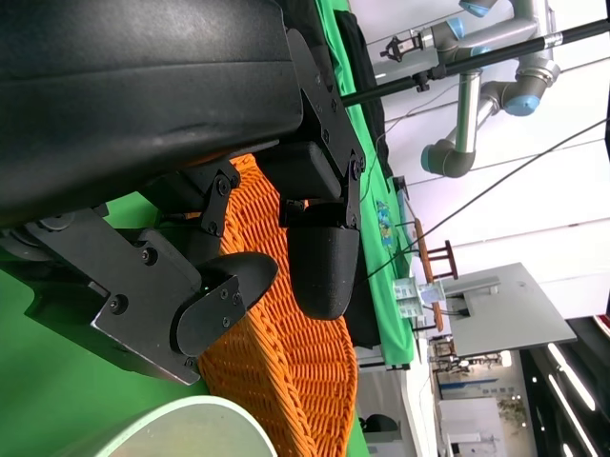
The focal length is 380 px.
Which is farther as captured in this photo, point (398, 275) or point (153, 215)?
point (398, 275)

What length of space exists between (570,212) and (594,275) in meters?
0.407

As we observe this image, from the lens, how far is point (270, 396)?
0.910 feet

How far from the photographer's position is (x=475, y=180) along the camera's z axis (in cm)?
197.5

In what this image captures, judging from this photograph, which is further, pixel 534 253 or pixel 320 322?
pixel 534 253

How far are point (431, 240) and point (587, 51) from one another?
1.089 metres

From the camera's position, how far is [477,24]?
59.01 inches

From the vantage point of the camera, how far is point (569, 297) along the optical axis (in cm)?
206.7

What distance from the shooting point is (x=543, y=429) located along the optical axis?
4.858 metres

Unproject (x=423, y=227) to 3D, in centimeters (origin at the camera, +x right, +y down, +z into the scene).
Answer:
(63.9, -1.3, 213.3)

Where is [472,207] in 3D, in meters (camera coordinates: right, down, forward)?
(0.848, -0.118, 1.968)

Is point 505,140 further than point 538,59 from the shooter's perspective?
Yes

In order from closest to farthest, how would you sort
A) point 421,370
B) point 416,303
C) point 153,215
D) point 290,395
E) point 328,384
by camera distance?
point 290,395 → point 153,215 → point 328,384 → point 416,303 → point 421,370

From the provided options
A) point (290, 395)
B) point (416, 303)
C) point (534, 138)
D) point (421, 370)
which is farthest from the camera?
point (534, 138)

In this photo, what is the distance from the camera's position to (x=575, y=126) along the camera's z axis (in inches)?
69.58

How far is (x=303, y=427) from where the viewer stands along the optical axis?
28.1cm

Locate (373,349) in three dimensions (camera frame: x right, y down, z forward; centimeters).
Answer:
(16.5, 32.2, 99.8)

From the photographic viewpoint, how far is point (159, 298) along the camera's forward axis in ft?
0.291

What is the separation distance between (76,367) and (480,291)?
1.521 meters

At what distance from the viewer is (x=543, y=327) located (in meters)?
1.201

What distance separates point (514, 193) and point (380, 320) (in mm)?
1353

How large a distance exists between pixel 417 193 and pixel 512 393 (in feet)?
13.662

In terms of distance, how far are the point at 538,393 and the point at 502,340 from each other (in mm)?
4668
